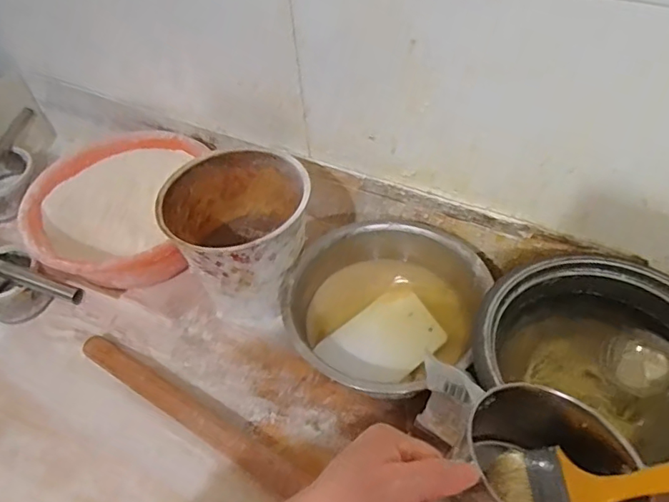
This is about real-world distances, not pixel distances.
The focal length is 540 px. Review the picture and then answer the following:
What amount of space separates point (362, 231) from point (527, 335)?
234mm

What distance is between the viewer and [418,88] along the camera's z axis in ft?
1.94

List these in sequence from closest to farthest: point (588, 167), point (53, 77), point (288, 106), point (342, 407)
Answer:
point (588, 167)
point (342, 407)
point (288, 106)
point (53, 77)

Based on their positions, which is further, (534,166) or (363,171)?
(363,171)

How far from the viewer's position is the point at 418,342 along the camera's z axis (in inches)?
24.76

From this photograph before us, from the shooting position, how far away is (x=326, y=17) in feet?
1.91

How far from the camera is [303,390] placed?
642mm

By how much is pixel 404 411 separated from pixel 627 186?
1.105 ft

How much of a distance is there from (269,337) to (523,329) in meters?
0.32

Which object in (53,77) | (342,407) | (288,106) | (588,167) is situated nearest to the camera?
(588,167)

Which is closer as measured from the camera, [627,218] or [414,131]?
[627,218]

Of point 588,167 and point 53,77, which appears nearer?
point 588,167

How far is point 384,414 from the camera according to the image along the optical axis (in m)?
0.61

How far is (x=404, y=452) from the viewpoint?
0.35 m

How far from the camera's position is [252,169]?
0.70m

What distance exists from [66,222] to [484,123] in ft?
2.04

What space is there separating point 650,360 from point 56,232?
0.79 m

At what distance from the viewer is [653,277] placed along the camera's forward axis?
22.85 inches

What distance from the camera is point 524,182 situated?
1.982 feet

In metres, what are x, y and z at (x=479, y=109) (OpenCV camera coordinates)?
(0.152, -0.148, 0.573)

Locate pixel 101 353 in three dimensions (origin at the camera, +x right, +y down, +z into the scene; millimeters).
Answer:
(-298, 132, 677)

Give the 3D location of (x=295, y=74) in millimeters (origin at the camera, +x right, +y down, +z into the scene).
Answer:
(-48, -211, 660)

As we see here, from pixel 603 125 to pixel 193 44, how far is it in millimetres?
531
